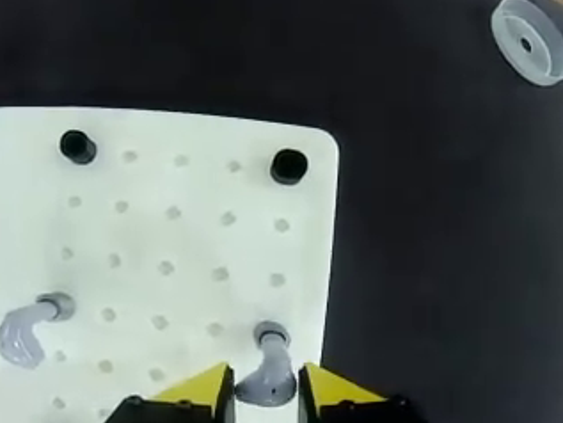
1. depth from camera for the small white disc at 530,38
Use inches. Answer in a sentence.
The camera depth at the small white disc at 530,38 is 7.2in.
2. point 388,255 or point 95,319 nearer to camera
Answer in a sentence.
Of point 95,319 and point 388,255, the one nearer the lens is point 95,319.
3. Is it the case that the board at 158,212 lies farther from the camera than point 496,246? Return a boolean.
false
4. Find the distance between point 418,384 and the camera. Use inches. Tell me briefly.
Looking through the camera, point 418,384 is about 5.5in away.
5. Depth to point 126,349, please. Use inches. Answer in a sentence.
The distance from the camera to point 126,349 comes out to 4.8in.
